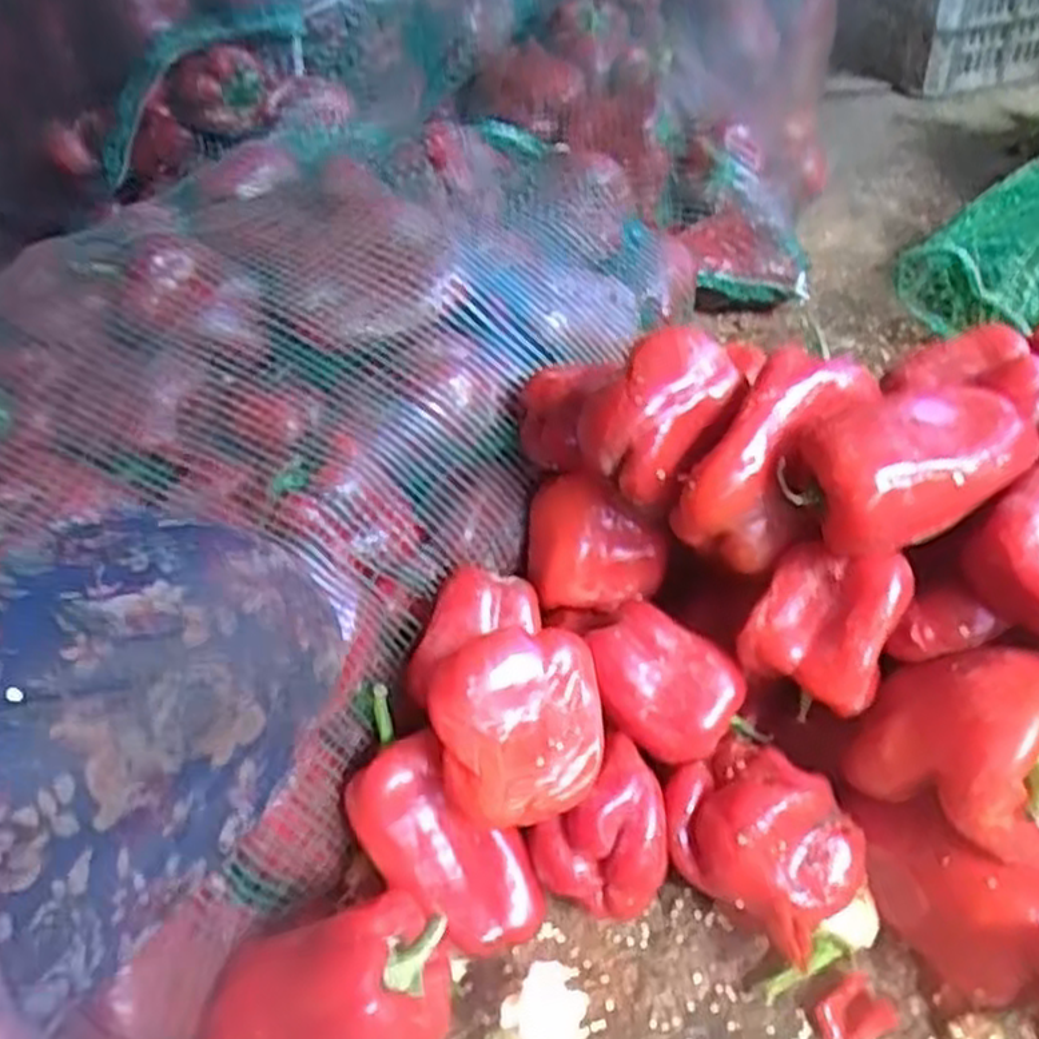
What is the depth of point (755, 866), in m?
0.44
